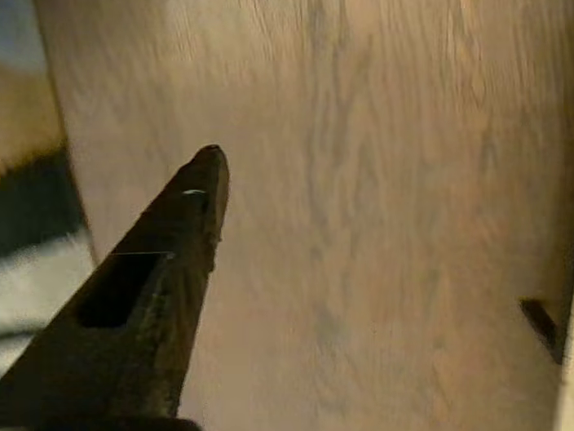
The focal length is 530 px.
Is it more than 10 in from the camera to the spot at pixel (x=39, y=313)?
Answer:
Yes.
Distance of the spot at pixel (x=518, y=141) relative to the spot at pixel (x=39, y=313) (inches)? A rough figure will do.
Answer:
It comes to 20 in.
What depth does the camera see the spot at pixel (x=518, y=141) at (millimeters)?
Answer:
It's roughly 482 mm from the lens.
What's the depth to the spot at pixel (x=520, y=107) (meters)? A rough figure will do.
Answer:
Roughly 0.47 m from the viewpoint.
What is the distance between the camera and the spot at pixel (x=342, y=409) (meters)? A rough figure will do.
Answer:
It's 0.60 m away.
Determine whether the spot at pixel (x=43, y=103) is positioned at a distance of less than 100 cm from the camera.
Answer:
Yes.
